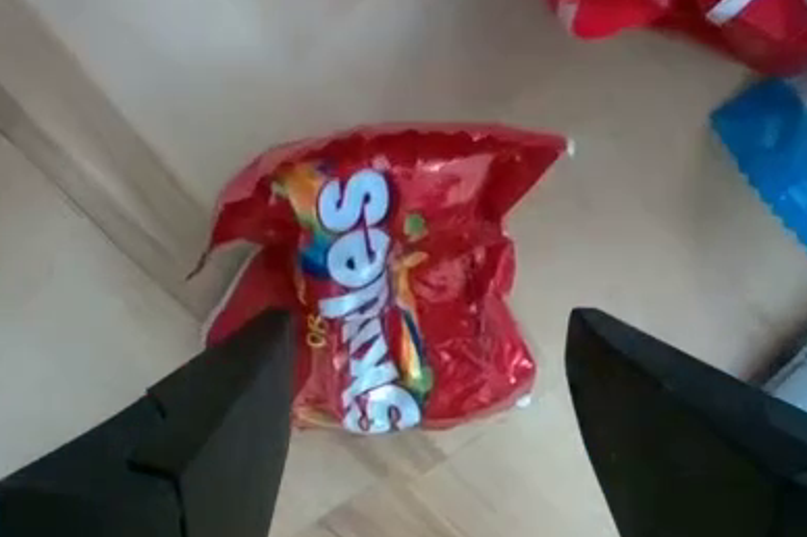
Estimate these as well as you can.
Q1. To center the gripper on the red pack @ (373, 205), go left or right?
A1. left

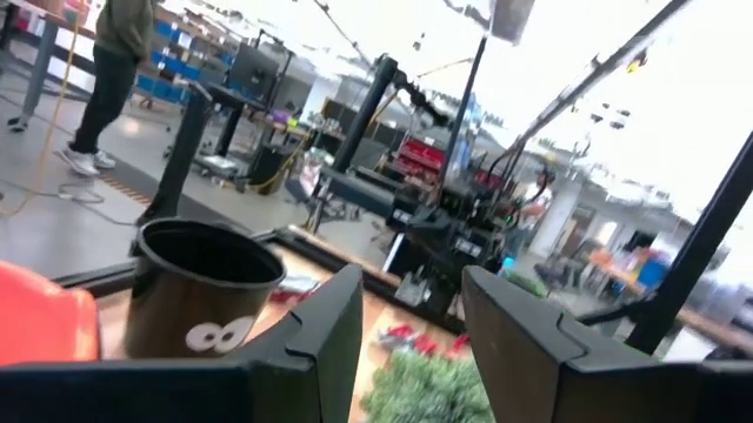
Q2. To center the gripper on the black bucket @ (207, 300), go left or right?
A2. left

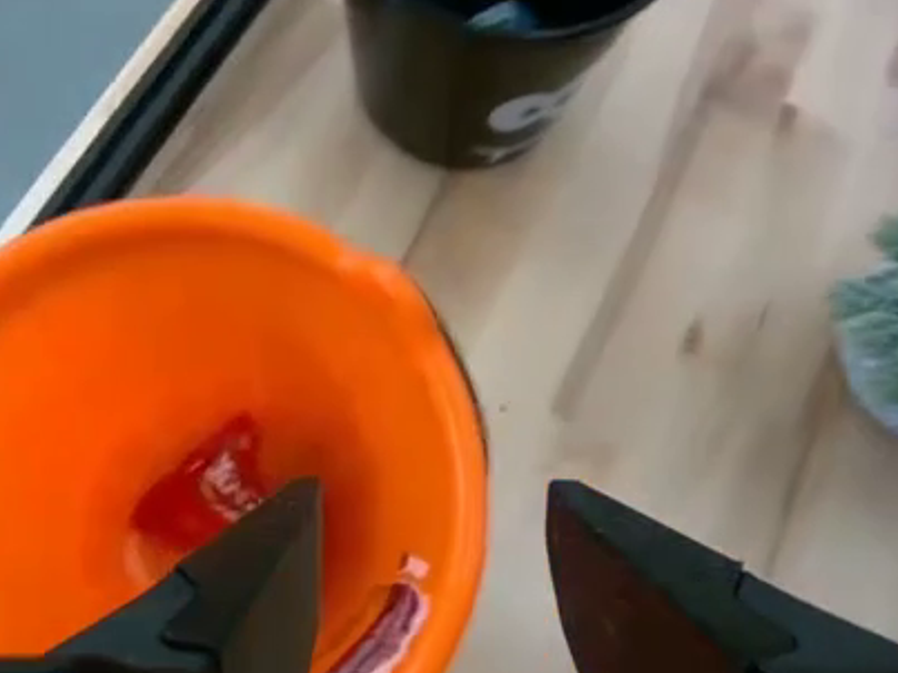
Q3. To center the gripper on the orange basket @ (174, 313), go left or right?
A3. left

